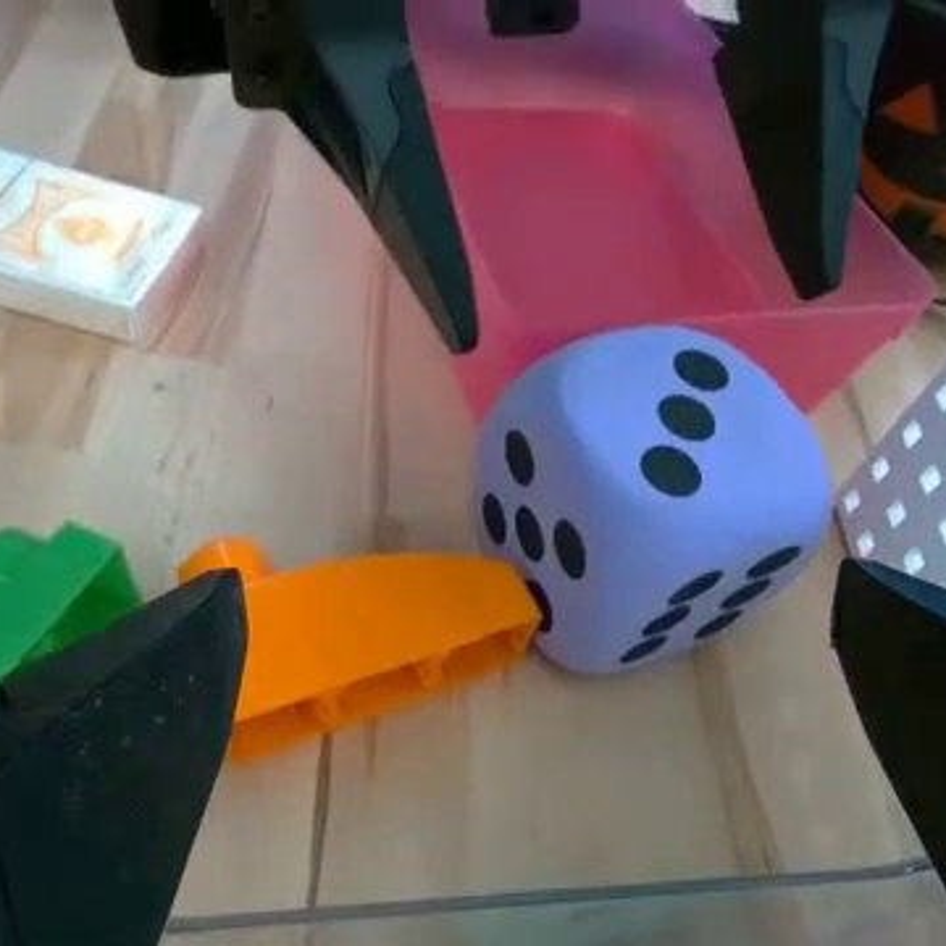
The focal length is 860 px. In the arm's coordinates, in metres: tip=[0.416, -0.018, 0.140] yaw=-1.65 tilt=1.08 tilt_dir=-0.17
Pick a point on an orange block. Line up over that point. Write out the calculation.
Orange block: pixel (382, 629)
Where the gripper would land: (429, 918)
Error right in the image ≈ -0.019 m
Error up in the image ≈ 0.065 m
Image right, in the arm's axes = (cos(yaw), sin(yaw)) = (cos(-1.65), sin(-1.65)) = (-0.079, -0.997)
Image up, in the arm's axes = (-sin(yaw), cos(yaw)) = (0.997, -0.079)
Move = error right · image right + error up · image up = -0.019 · (-0.079, -0.997) + 0.065 · (0.997, -0.079) = (0.066, 0.014) m
New position = tip + move = (0.416, -0.018) + (0.066, 0.014) = (0.482, -0.004) m
Distance to move = √(0.066² + 0.014²) = 0.067 m
Lined up before moving (within 0.02 m)? 0.067 ≥ 0.02, so no
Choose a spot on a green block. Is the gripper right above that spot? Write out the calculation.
Green block: pixel (48, 589)
Where the gripper would land: (429, 918)
Error right in the image ≈ -0.106 m
Error up in the image ≈ 0.065 m
Image right, in the arm's axes = (cos(yaw), sin(yaw)) = (cos(-1.65), sin(-1.65)) = (-0.079, -0.997)
Image up, in the arm's axes = (-sin(yaw), cos(yaw)) = (0.997, -0.079)
Move = error right · image right + error up · image up = -0.106 · (-0.079, -0.997) + 0.065 · (0.997, -0.079) = (0.073, 0.101) m
New position = tip + move = (0.416, -0.018) + (0.073, 0.101) = (0.489, 0.083) m
Distance to move = √(0.073² + 0.101²) = 0.125 m
Lined up (within 0.02 m)? 0.125 ≥ 0.02, so no
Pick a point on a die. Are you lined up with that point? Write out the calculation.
Die: pixel (655, 484)
Where the gripper would land: (429, 918)
Error right in the image ≈ 0.045 m
Error up in the image ≈ 0.083 m
Image right, in the arm's axes = (cos(yaw), sin(yaw)) = (cos(-1.65), sin(-1.65)) = (-0.079, -0.997)
Image up, in the arm's axes = (-sin(yaw), cos(yaw)) = (0.997, -0.079)
Move = error right · image right + error up · image up = 0.045 · (-0.079, -0.997) + 0.083 · (0.997, -0.079) = (0.079, -0.051) m
New position = tip + move = (0.416, -0.018) + (0.079, -0.051) = (0.495, -0.069) m
Distance to move = √(0.079² + (-0.051)²) = 0.094 m
Lined up (within 0.02 m)? 0.094 ≥ 0.02, so no
